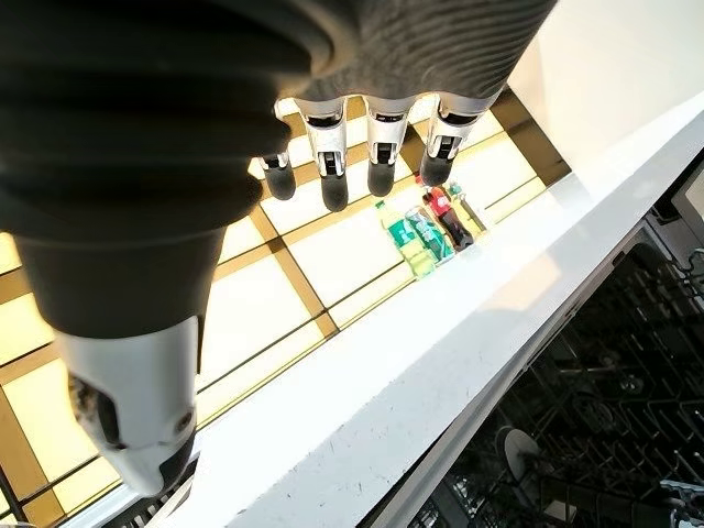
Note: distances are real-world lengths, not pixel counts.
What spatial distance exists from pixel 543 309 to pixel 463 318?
75 millimetres

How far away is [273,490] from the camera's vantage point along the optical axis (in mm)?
153

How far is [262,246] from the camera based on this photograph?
0.84 m

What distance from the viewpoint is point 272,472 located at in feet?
0.55

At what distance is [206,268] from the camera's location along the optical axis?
64 mm

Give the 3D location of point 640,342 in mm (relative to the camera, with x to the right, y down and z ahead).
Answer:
(402, 86, 462)

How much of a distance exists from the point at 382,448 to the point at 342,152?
0.15m

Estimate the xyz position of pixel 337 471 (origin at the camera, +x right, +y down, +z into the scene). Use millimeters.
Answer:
(0, 94, 168)

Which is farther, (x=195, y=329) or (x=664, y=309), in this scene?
(x=664, y=309)

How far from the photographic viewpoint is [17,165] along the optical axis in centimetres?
4.3

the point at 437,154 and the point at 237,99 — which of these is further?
the point at 437,154

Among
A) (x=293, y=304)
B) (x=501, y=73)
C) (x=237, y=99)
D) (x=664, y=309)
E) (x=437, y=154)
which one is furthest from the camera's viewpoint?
(x=293, y=304)

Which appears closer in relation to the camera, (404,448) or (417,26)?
(417,26)

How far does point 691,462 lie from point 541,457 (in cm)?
13.1

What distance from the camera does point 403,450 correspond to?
186mm

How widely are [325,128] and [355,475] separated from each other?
163 millimetres

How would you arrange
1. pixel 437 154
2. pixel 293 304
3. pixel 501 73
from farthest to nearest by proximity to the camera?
pixel 293 304 > pixel 437 154 > pixel 501 73

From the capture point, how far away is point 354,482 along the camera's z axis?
172 mm

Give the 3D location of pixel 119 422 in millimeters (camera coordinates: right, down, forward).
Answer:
(-42, 28, 68)

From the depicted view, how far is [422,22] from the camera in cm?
7.0

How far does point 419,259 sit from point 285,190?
0.71 metres

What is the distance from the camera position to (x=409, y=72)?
0.09 m
